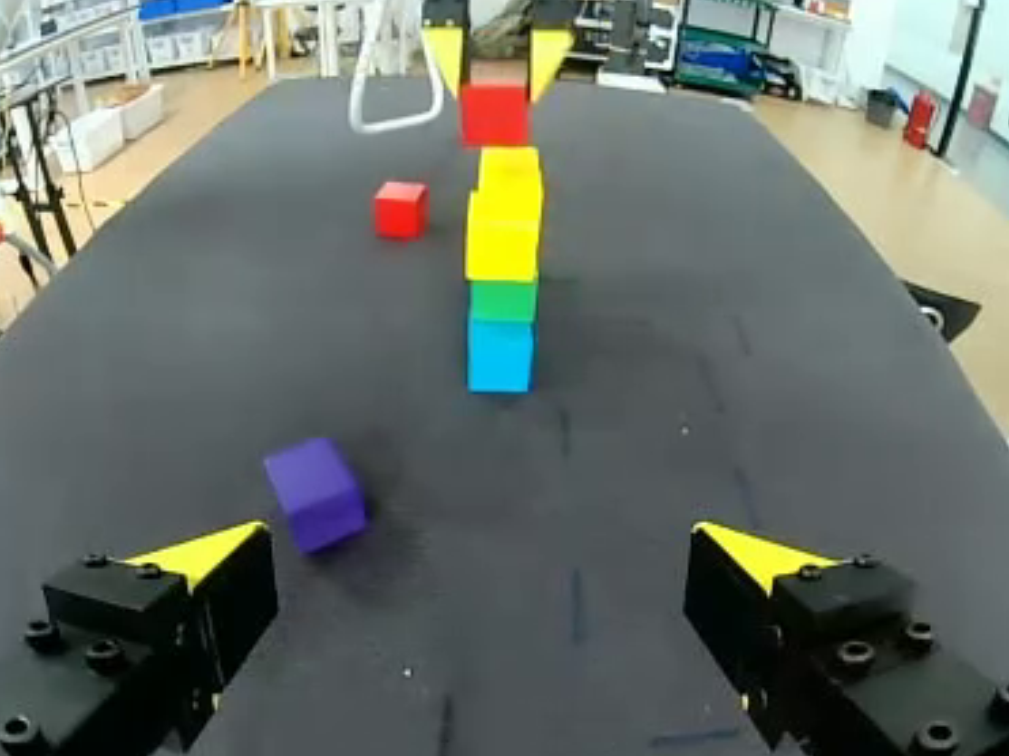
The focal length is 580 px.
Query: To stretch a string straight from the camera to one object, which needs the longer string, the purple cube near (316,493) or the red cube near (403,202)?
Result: The red cube.
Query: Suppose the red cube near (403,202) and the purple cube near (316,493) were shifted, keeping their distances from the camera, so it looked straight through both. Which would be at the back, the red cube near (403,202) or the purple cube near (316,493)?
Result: The red cube.
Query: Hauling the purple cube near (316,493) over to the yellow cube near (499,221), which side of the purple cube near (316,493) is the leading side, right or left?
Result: Right.
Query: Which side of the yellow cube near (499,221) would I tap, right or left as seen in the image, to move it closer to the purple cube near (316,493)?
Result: Right.
